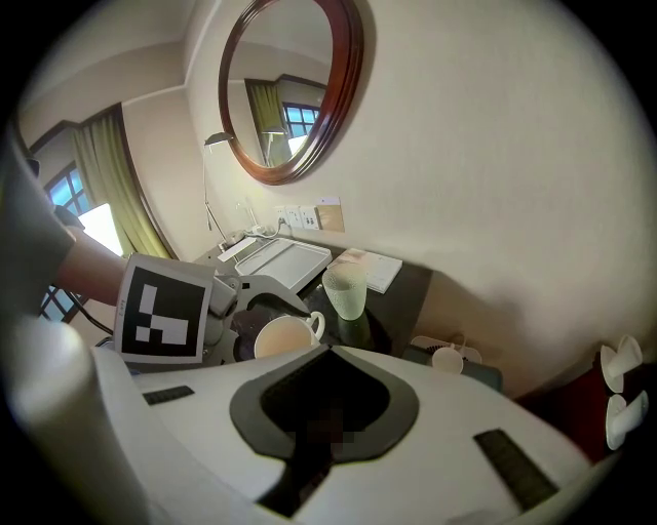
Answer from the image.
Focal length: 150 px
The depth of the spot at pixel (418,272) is 0.36 m.
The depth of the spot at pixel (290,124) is 0.37 m.
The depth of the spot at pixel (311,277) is 0.42 m.
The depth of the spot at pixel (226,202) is 1.12 m.
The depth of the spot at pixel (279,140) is 0.43 m.
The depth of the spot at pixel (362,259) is 0.43 m.
